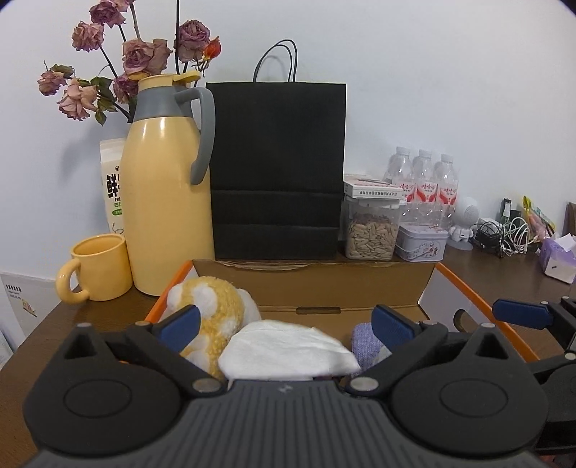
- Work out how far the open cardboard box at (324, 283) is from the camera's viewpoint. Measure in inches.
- About 13.1 inches.
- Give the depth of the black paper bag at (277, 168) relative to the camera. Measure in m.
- About 0.460 meters.
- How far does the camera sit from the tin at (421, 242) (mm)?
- About 492 millimeters.
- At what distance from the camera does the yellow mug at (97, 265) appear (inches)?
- About 12.3 inches.
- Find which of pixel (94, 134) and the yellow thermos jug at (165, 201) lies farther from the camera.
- Pixel (94, 134).
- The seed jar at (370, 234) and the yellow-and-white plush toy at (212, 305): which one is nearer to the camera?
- The yellow-and-white plush toy.
